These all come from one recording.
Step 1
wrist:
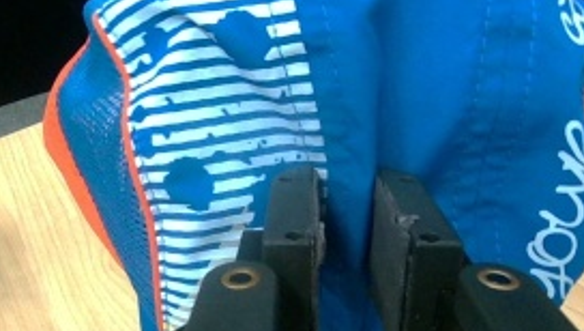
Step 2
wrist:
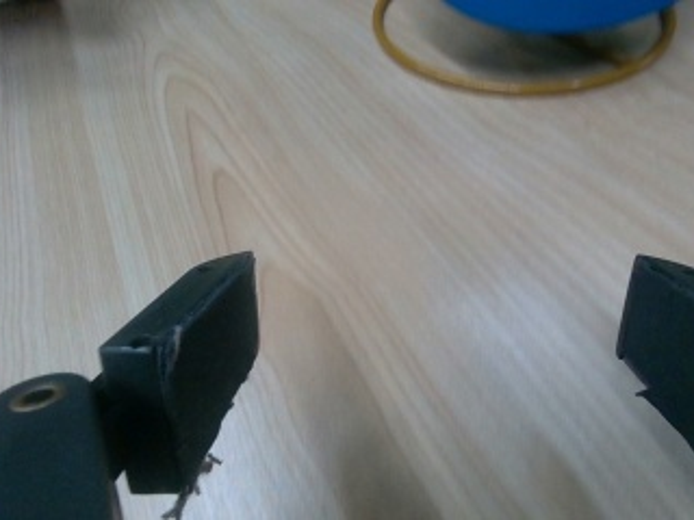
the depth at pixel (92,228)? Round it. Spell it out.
nineteen centimetres
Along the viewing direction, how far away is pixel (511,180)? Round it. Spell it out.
eighteen centimetres
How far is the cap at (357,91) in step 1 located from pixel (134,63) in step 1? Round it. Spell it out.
five centimetres
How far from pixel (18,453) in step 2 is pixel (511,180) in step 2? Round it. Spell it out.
seventeen centimetres
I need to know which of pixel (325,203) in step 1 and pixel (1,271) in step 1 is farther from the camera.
pixel (1,271) in step 1
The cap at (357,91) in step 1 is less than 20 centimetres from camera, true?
yep
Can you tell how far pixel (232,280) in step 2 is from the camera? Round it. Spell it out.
nine centimetres
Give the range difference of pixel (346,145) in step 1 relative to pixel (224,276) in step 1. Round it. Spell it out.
three centimetres
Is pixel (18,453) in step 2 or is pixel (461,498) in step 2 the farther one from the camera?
pixel (461,498) in step 2
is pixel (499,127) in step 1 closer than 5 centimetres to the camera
nope
